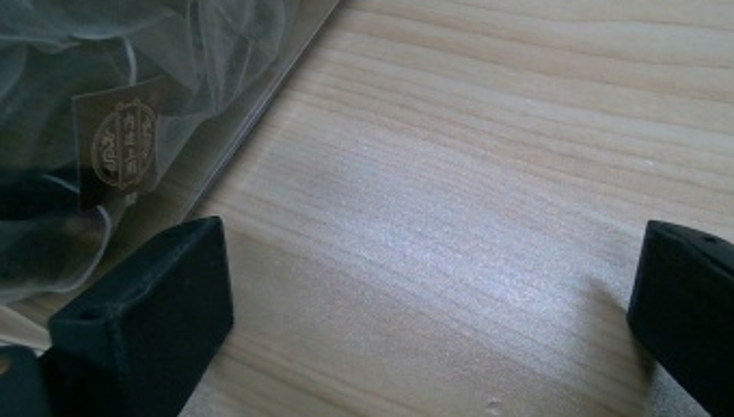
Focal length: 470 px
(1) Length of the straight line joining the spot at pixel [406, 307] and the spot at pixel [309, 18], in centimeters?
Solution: Best guess: 8 cm.
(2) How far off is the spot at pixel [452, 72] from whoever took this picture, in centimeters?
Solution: Around 13 cm.
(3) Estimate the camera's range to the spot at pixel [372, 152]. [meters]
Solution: 0.12 m.
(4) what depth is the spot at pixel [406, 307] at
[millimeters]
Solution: 98 mm or so.
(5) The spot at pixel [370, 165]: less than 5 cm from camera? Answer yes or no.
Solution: No
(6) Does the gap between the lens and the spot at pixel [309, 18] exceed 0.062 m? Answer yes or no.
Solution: Yes
